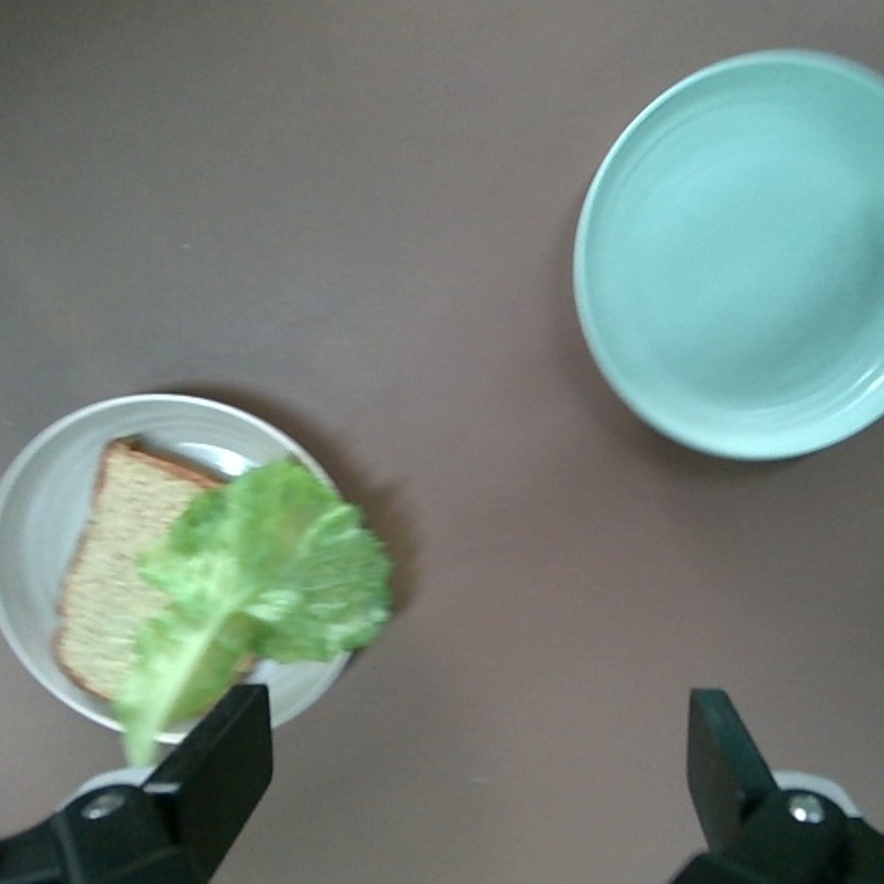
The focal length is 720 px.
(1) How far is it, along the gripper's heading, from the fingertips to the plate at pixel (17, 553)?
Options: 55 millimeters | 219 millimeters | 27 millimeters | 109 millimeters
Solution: 219 millimeters
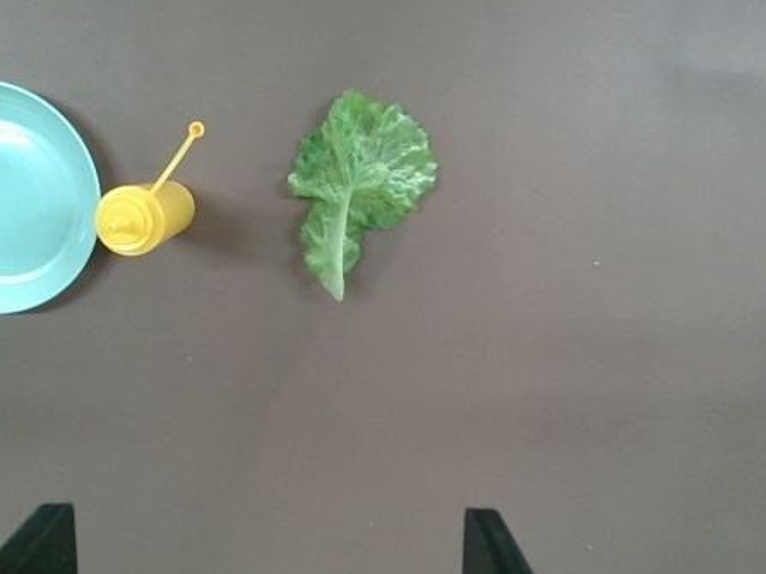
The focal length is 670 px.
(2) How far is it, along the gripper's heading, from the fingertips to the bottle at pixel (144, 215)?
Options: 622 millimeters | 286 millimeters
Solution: 286 millimeters
